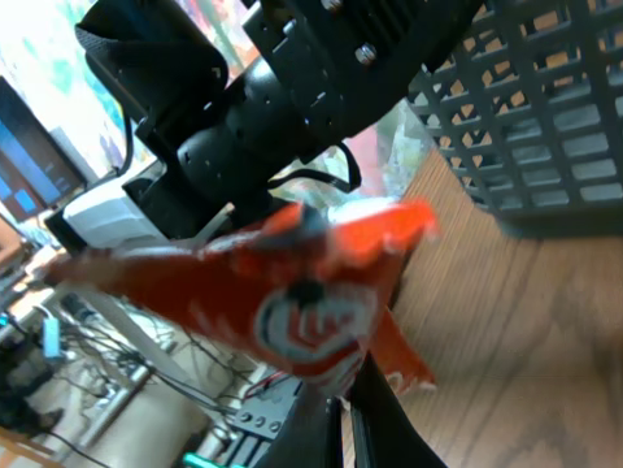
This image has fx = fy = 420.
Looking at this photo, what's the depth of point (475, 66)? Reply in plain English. Roughly 27 cm from the viewpoint.
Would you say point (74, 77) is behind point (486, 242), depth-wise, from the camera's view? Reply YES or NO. YES
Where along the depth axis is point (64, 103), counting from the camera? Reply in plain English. Maybe 161 cm.
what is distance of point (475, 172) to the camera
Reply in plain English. 34 cm or so.
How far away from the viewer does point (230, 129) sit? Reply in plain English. Somewhere near 22 cm.
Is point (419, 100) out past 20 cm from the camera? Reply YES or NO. YES
